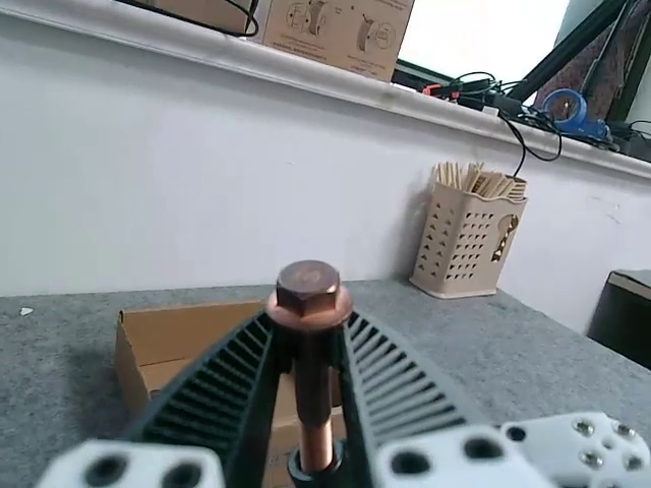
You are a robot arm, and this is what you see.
**Between the basket at <466, 238> and the bolt at <310, 297>, what's the distance? Use inches. Reply in plain English.**
I'd say 23.2 inches.

**check: width of the bolt at <310, 297> < 1.2 inches? (yes/no)**
Yes.

**depth from camera for the basket at <466, 238>
Use inches. Reply in plain English.**
It's 26.0 inches away.

